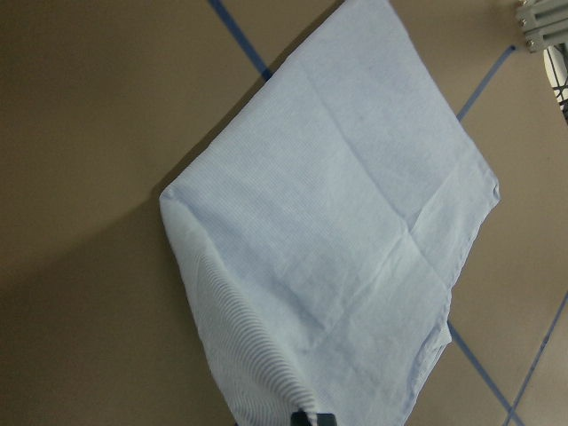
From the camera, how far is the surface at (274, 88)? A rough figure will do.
37 cm

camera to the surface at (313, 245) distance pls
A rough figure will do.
40 cm

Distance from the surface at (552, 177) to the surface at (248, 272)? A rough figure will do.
54 cm

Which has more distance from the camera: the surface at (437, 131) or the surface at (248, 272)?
The surface at (437, 131)

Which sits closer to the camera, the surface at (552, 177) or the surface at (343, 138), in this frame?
The surface at (343, 138)

